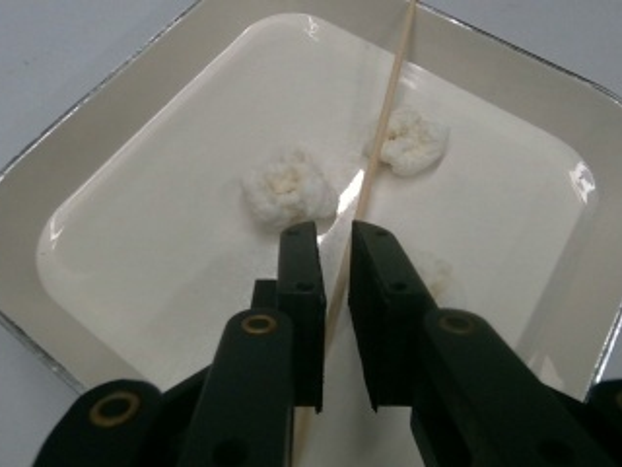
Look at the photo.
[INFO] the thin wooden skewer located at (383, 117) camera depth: 14 cm
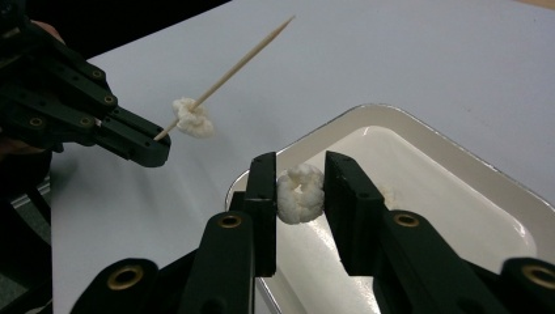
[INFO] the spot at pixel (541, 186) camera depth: 18 cm
